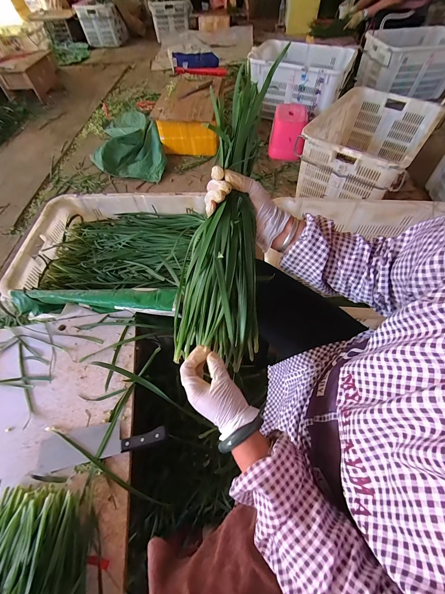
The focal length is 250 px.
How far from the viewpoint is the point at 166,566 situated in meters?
0.367

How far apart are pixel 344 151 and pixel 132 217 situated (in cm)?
100.3

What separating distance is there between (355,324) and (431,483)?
0.410m

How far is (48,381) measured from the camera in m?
0.635

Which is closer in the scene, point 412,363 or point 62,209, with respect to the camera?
point 412,363

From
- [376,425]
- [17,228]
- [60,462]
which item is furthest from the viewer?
[17,228]

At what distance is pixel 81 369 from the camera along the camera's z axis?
0.648 meters

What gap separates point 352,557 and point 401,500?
4.02 inches

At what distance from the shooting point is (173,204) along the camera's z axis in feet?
3.375

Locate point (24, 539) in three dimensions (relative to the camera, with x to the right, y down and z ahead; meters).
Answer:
(-0.318, 0.389, 0.408)

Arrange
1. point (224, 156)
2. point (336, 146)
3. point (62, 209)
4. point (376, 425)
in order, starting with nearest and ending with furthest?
point (376, 425) → point (224, 156) → point (62, 209) → point (336, 146)

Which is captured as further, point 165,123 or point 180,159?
point 180,159

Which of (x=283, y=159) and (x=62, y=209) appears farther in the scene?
(x=283, y=159)

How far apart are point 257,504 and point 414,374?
0.239 metres

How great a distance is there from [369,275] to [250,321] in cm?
20.8

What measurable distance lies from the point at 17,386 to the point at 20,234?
1.203 meters

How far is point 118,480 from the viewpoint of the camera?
51.3cm

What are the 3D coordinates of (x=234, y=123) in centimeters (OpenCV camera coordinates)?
(1.9, -26.5, 38.8)

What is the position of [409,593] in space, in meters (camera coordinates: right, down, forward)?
(0.140, 0.222, 0.190)

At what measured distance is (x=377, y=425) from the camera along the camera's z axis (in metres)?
0.249

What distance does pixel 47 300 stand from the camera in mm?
722

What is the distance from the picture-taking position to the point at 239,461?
336mm

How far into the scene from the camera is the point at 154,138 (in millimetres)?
1929
